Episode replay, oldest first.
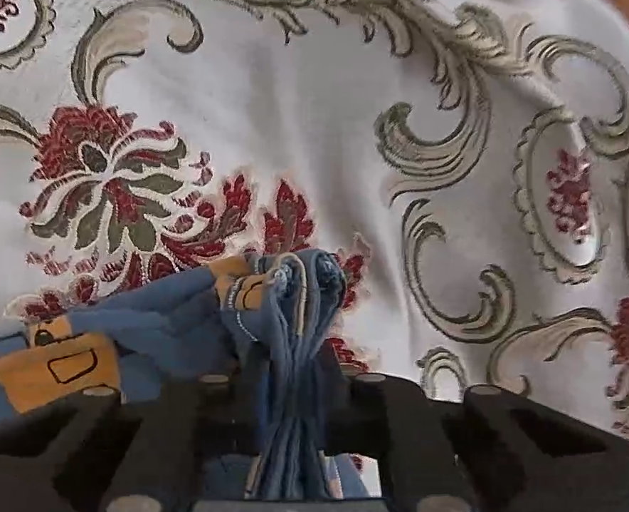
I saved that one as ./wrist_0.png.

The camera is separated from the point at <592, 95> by 224 millimetres.
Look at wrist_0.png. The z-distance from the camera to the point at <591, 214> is 219 millimetres.
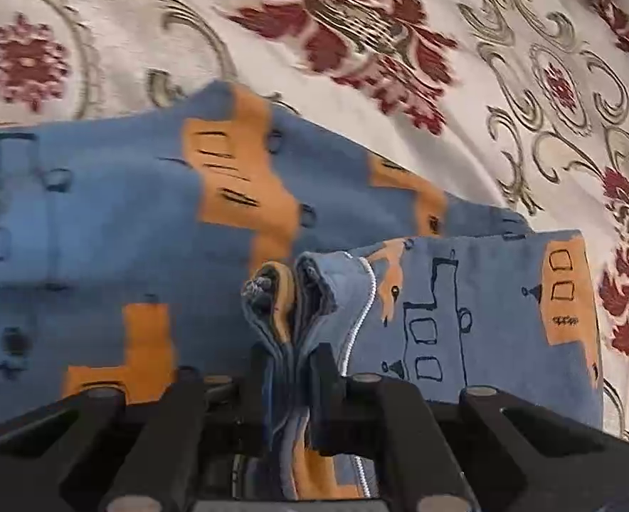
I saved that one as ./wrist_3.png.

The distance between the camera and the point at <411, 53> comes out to 306 millimetres.
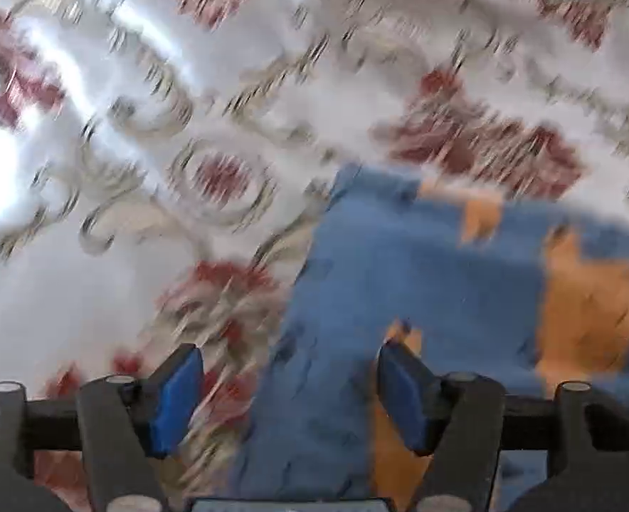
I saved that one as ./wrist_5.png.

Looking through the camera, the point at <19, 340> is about 201 millimetres away.
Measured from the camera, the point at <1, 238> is 237 millimetres away.
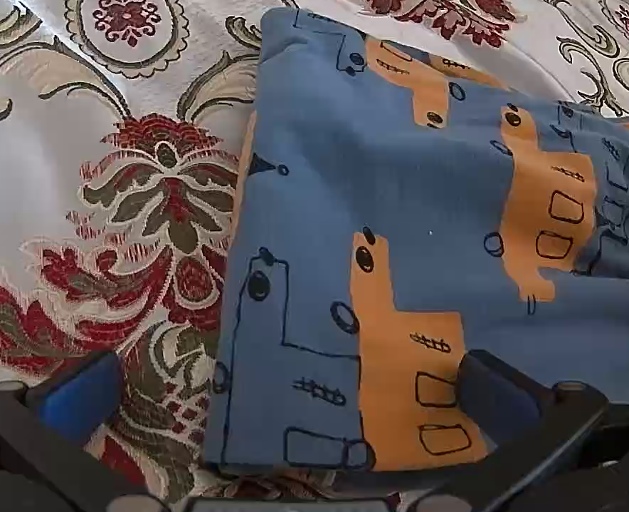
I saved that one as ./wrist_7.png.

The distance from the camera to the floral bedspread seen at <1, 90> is 190 millimetres.
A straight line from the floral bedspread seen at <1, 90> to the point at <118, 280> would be 106 millimetres long.
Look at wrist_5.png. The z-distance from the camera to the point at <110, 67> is 370 millimetres.
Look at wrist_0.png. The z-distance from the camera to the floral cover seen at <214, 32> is 229 millimetres.
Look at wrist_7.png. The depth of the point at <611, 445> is 79 millimetres.
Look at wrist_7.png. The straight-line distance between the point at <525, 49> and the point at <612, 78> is 72 millimetres.
